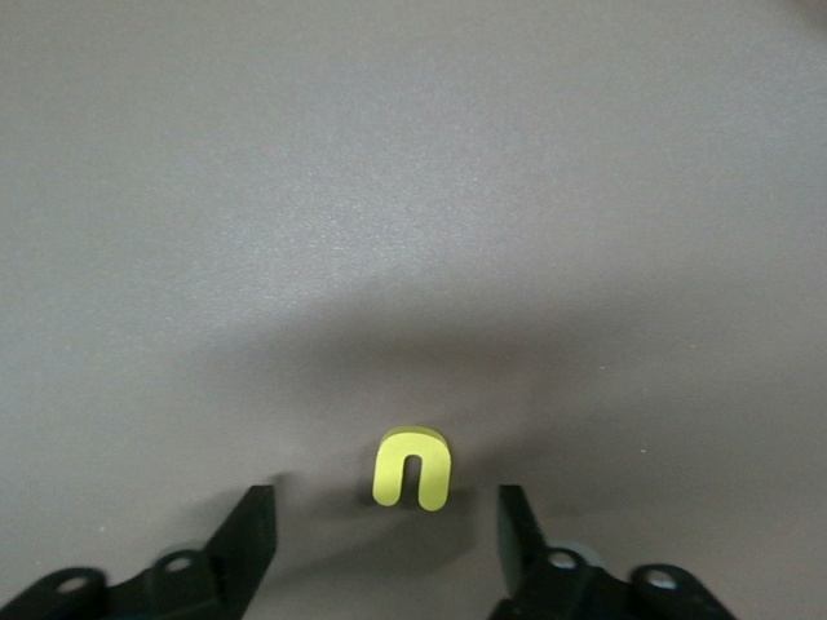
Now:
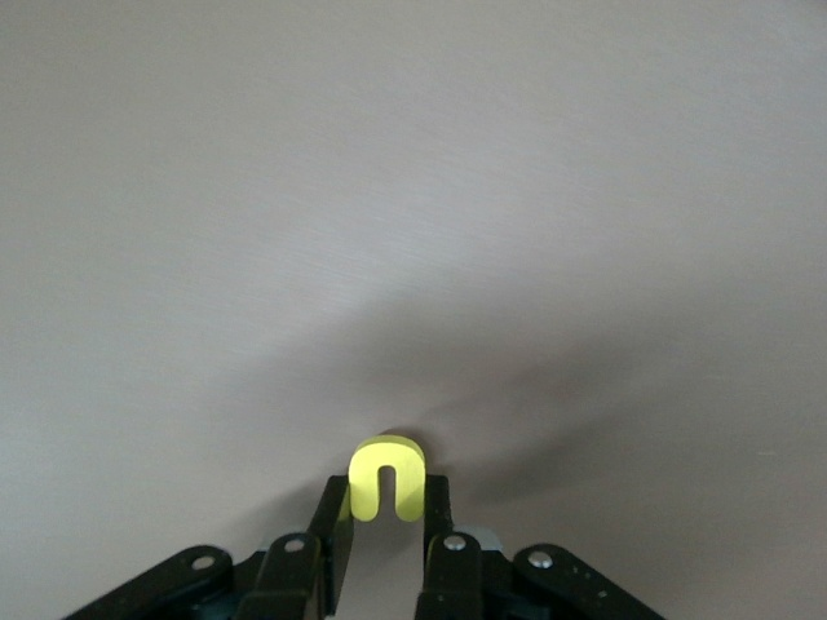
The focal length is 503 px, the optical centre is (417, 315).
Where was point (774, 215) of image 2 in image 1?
[683, 206]
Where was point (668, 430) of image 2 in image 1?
[545, 414]
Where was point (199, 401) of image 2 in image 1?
[52, 319]
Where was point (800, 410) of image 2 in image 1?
[678, 409]
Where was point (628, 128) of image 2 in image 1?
[549, 91]
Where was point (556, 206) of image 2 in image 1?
[462, 162]
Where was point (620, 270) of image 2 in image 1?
[520, 241]
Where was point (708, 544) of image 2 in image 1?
[568, 533]
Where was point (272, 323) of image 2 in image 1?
[142, 246]
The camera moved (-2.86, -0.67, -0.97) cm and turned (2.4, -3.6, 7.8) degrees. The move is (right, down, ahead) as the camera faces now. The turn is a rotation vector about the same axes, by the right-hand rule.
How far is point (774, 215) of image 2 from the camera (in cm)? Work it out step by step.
In image 1: (683, 206)
Lens distortion: small
With the camera's turn undone = (683, 206) rotated by (-2.4, 3.6, -7.8) degrees = (705, 186)
Shift in x = 705 - 774 = -69 px
Pixels from centre = 705 - 417 = 288 px
Depth = (focal length * move right - pixels from centre * move ahead) / shift = (503 * (-2.86) - 288 * (-0.97)) / (-69) = (-1438.58 - (-279.36)) / (-69) = -1159.22 / (-69) = 16.8 cm
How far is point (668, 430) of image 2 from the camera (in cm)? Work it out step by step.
In image 1: (545, 414)
Lens distortion: small
With the camera's turn undone = (545, 414) rotated by (-2.4, 3.6, -7.8) degrees = (595, 417)
Shift in x = 595 - 668 = -73 px
Pixels from centre = 595 - 417 = 178 px
Depth = (focal length * move right - pixels from centre * move ahead) / shift = (503 * (-2.86) - 178 * (-0.97)) / (-73) = (-1438.58 - (-172.66)) / (-73) = -1265.92 / (-73) = 17.3 cm
